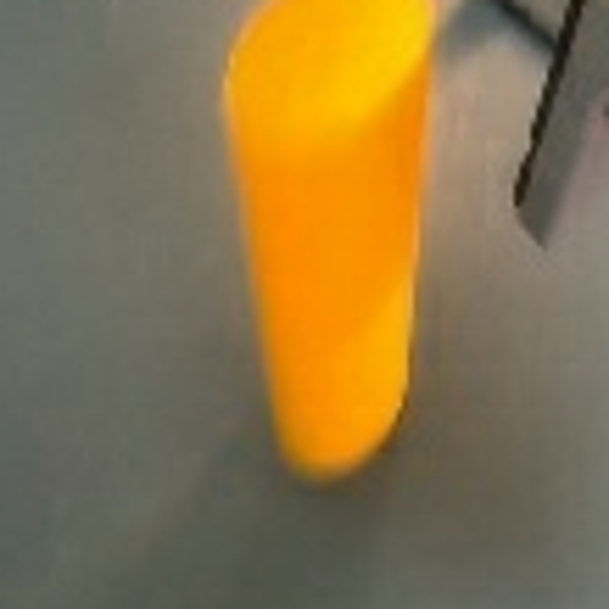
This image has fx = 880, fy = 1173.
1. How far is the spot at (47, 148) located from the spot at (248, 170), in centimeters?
Approximately 13.5 centimetres.
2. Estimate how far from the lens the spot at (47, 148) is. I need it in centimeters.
The camera is 25.0 centimetres from the spot at (47, 148).
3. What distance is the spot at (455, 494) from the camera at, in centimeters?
Somewhere near 20.9 centimetres.
